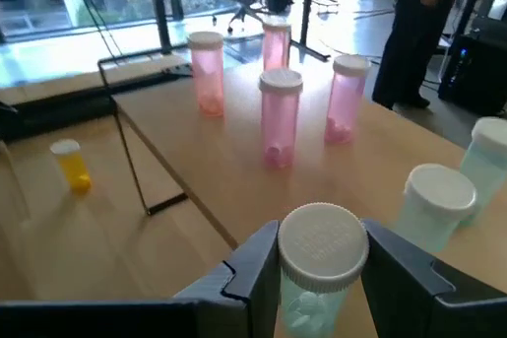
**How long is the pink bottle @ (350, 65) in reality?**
64 millimeters

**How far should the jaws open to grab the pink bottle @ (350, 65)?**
22 millimeters

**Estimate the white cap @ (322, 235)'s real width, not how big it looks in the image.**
25 millimeters

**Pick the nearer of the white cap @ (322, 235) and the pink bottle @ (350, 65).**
The white cap

